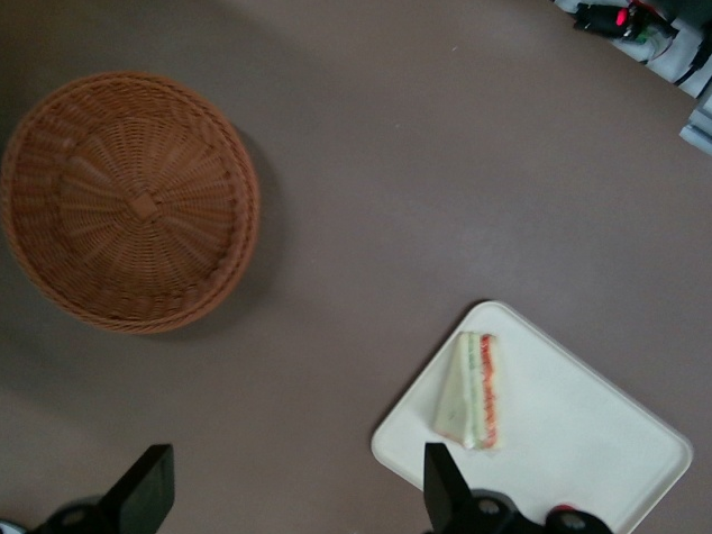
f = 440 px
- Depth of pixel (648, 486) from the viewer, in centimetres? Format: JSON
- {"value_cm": 58.2}
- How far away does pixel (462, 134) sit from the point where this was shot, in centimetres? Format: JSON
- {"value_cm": 53.1}
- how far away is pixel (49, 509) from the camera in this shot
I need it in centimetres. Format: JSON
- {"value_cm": 58.6}
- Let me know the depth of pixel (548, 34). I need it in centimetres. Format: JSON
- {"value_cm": 51.7}
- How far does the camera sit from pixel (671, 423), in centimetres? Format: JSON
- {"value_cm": 57.2}
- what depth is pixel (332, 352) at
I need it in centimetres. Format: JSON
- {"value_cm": 56.2}
